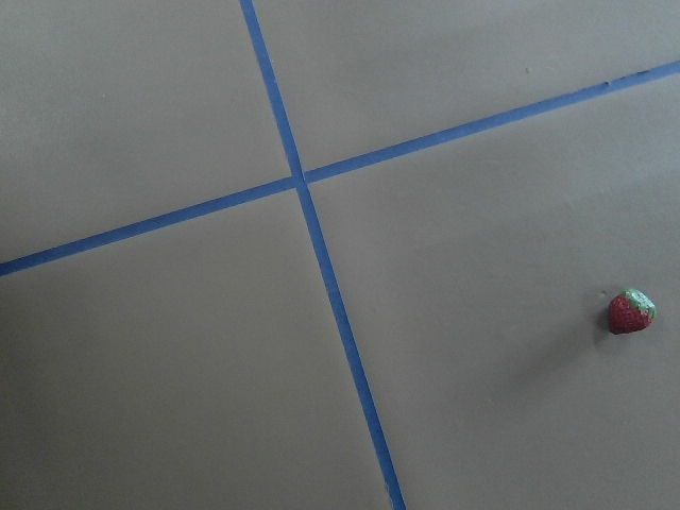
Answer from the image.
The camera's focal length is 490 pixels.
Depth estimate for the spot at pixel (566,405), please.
388 mm
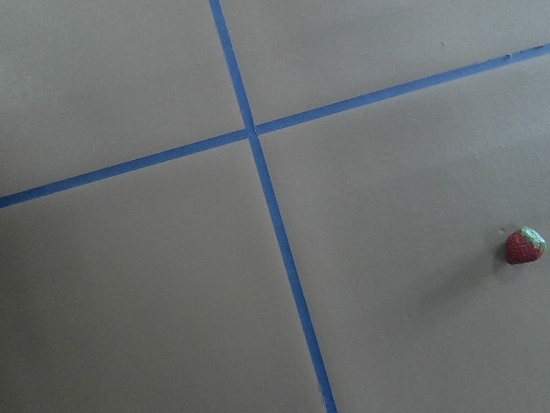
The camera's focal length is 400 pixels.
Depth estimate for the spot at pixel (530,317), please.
381 mm
